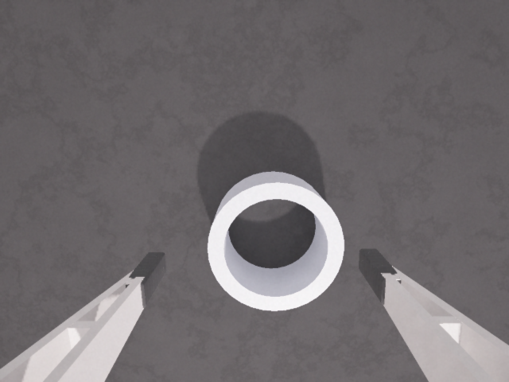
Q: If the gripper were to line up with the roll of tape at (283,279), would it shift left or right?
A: Right.
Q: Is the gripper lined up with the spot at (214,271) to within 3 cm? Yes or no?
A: No.
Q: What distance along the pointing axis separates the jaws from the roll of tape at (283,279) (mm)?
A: 115 mm.
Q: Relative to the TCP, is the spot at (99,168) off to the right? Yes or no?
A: No.
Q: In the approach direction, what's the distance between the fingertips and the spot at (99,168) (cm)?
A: 13.4 cm.
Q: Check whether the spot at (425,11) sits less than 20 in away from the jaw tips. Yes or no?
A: Yes.
